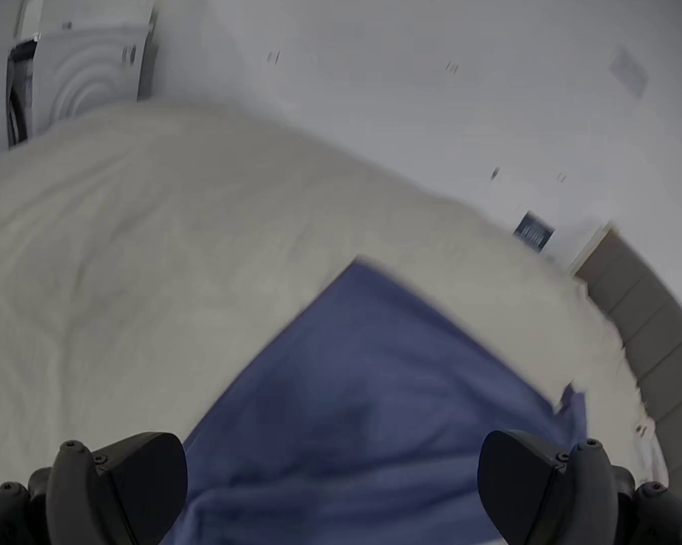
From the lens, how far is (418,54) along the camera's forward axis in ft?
2.698

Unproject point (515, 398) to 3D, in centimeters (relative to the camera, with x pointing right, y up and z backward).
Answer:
(26.5, -18.5, -35.0)

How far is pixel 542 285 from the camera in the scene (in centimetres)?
74.6

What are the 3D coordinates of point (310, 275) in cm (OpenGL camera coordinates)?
(-4.3, -0.3, -39.7)

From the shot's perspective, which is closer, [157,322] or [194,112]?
[157,322]

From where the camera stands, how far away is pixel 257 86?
0.982m

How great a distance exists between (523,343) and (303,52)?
1.174m

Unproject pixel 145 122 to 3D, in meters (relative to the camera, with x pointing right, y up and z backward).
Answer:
(-0.582, 0.470, -0.660)

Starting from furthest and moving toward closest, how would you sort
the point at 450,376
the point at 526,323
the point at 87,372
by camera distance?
the point at 526,323 > the point at 450,376 > the point at 87,372

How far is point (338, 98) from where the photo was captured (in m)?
0.971

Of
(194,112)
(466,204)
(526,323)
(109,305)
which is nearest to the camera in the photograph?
(109,305)

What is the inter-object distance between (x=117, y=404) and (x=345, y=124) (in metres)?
1.108

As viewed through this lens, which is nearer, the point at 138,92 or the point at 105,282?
the point at 105,282

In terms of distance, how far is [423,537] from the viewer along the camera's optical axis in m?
0.180

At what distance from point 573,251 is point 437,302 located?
1137mm

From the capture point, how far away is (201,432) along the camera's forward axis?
0.655 feet

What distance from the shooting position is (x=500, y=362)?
40.0 centimetres

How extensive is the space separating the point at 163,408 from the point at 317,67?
3.782ft

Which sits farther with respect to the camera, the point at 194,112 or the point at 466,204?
the point at 466,204

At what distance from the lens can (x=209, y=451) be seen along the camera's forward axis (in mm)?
191

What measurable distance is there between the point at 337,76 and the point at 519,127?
2.343ft

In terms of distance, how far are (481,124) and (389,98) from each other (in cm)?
35.9

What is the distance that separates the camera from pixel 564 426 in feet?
1.114
